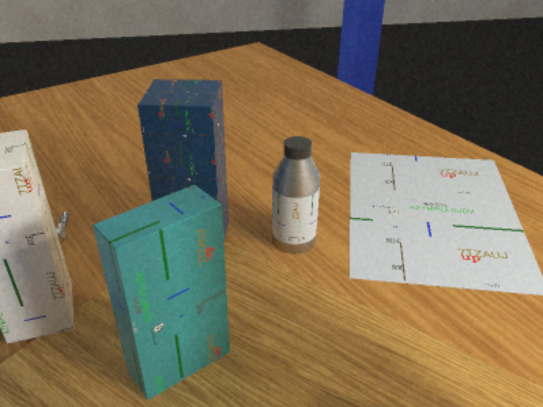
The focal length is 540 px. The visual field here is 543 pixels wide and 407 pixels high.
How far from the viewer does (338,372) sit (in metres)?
0.484

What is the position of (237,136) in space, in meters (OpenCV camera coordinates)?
(-0.057, -0.108, 0.890)

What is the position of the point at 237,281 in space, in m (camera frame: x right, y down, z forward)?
(-0.038, 0.087, 0.588)

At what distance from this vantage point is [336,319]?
541mm

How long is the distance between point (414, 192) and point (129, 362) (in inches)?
18.09

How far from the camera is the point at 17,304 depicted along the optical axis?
1.591 feet

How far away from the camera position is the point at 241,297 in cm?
56.6

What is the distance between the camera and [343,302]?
1.841 ft

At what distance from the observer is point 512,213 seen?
2.322ft

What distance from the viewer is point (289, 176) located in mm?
583

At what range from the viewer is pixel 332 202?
2.386 feet

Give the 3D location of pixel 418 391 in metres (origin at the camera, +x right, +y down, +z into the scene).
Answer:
(0.130, 0.166, 0.468)

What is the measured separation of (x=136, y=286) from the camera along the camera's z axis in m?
0.388
